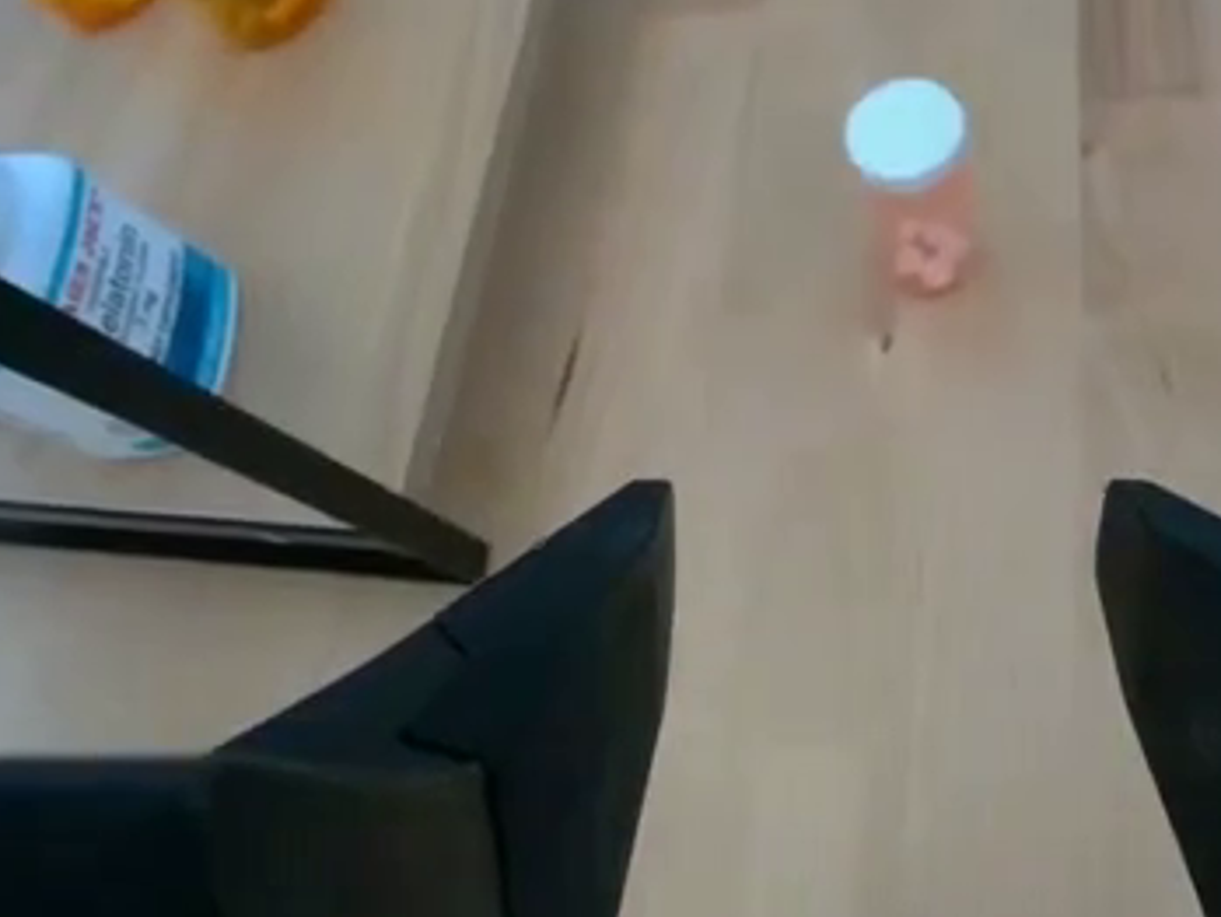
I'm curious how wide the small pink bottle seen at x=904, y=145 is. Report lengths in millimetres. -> 23 mm
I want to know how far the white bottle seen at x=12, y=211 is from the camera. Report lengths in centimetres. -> 22.3 cm
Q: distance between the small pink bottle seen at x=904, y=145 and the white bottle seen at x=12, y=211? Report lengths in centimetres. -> 18.2 cm
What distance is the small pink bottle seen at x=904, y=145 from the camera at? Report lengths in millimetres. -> 247 mm
